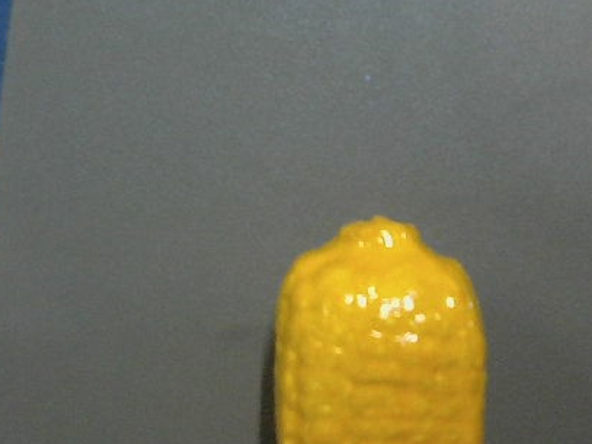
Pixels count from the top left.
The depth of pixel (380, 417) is 0.126 meters.
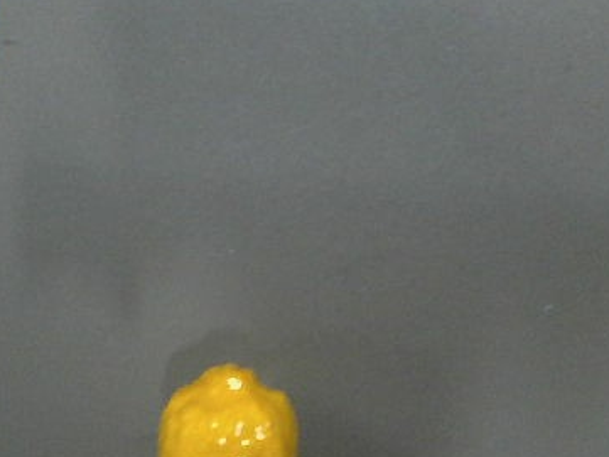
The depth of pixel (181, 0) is 0.264 meters.
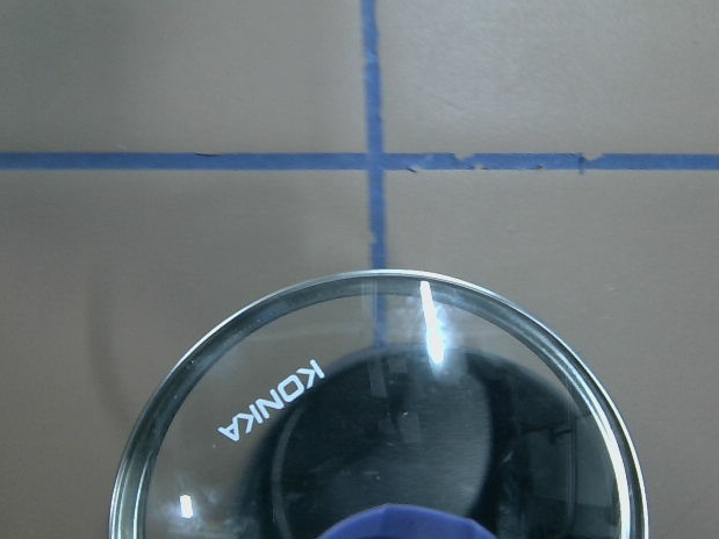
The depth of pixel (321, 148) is 0.323 meters.
